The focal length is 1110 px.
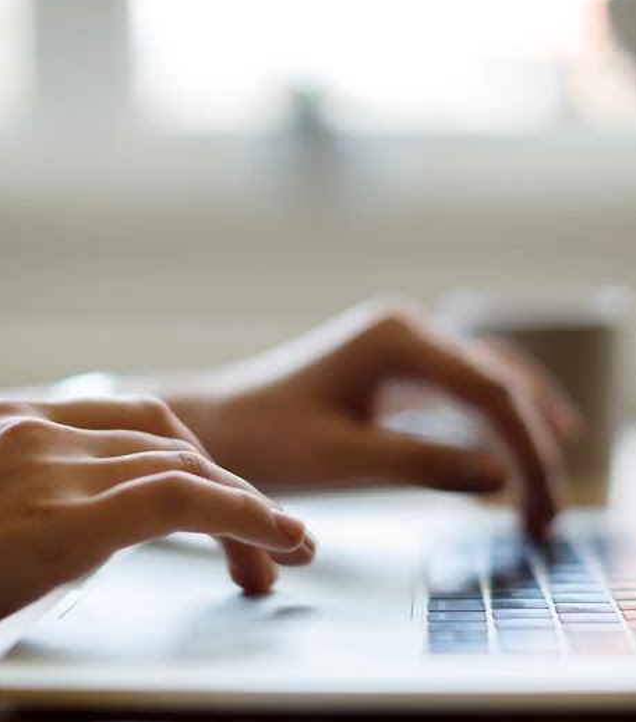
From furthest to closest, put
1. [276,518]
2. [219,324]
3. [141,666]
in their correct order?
[219,324], [276,518], [141,666]

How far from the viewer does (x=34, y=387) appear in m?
1.24

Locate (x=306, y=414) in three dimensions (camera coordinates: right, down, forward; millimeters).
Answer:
(-8, 34, 722)

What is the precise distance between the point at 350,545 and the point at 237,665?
0.78ft

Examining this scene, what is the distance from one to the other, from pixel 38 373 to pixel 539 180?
67 centimetres

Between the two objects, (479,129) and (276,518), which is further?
(479,129)

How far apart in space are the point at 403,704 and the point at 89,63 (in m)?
1.36

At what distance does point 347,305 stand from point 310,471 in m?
0.66

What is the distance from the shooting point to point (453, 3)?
60.3 inches

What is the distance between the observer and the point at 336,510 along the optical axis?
750 millimetres

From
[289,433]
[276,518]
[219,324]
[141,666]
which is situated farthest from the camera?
[219,324]

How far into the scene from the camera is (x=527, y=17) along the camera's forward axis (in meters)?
1.52

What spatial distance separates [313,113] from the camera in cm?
142

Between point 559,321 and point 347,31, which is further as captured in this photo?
point 347,31

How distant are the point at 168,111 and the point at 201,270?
292 millimetres

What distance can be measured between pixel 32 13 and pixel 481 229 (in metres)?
0.69

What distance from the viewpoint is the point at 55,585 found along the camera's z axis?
0.41m

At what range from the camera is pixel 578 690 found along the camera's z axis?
1.08 ft

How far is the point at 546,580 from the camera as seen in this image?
1.60 feet

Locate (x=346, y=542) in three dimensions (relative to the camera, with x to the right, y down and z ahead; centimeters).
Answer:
(2, 10, 60)

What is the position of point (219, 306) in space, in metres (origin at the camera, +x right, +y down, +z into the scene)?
(-0.12, -0.07, 1.38)

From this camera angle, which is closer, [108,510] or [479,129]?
[108,510]

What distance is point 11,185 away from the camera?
1475 millimetres
